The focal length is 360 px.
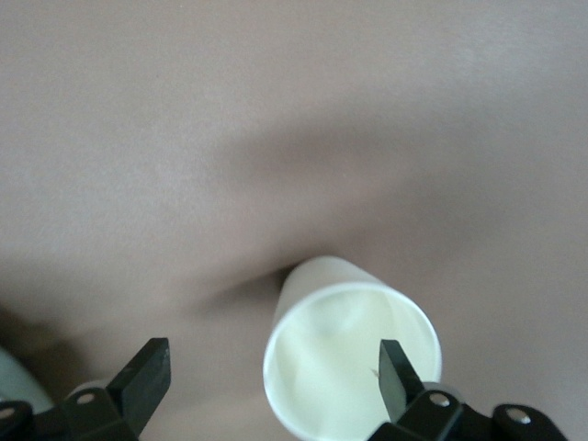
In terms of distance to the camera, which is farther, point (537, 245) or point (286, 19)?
point (537, 245)

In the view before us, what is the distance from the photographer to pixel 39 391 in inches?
7.81

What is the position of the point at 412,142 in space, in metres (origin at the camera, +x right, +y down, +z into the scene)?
(0.072, -0.051, 0.221)

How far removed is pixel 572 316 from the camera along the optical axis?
0.252 m

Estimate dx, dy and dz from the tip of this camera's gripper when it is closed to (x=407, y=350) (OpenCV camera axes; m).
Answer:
(0.066, 0.002, 0.015)

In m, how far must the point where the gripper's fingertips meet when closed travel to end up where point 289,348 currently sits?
0.045

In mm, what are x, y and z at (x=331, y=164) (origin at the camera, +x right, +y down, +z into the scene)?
(21, -36, 219)

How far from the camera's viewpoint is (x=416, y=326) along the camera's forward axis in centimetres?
17.3

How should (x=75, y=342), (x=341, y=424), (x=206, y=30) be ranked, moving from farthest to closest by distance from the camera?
(x=75, y=342), (x=206, y=30), (x=341, y=424)

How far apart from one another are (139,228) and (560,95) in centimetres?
27.6

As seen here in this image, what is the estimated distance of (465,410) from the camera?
0.341ft

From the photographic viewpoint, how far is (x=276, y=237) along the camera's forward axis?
22.3cm

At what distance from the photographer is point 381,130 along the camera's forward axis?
21.8cm

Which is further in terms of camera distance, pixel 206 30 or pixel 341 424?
pixel 206 30

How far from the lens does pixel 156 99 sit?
0.666 feet

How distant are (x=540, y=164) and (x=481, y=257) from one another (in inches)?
2.79

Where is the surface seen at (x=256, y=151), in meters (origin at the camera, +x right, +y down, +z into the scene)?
(-0.024, -0.044, 0.213)

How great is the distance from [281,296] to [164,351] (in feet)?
0.258

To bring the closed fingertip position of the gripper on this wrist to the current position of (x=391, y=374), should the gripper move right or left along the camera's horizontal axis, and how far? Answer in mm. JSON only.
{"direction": "right", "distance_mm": 45}

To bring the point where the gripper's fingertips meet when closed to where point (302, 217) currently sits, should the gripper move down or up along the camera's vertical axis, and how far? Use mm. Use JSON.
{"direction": "up", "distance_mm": 67}

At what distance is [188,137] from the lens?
20.8 centimetres

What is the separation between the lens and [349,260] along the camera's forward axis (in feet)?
0.756

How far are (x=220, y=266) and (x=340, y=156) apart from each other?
10.1cm

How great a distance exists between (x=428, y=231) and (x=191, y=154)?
15.7 centimetres

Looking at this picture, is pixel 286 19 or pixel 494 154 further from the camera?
pixel 494 154

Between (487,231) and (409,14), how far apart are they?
5.68 inches

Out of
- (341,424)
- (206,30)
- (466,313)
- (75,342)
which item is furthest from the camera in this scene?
(466,313)
